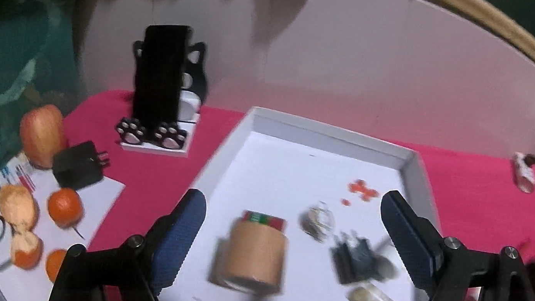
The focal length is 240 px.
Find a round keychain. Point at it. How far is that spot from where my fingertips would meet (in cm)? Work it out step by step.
Where the fingertips would meet: at (292, 194), depth ≈ 13.1 cm
Round keychain: at (319, 219), depth ≈ 23.4 cm
Ahead = object depth - fingertip depth = 23.4 - 13.1 = 10.3 cm
Right of the fingertips ≈ 2.7 cm
Down from the fingertips ≈ 5.5 cm
Straight-line distance = sqrt(ahead^2 + right^2 + down^2) = sqrt(10.3^2 + 2.7^2 + 5.5^2) = 12.0 cm
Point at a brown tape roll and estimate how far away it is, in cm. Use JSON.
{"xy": [256, 256], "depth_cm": 15.9}
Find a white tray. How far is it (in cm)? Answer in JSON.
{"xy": [327, 134], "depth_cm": 34.4}
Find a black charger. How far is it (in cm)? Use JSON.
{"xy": [352, 259], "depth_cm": 19.3}
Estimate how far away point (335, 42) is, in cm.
32.9
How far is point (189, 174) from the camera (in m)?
0.270
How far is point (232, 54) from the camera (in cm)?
34.4
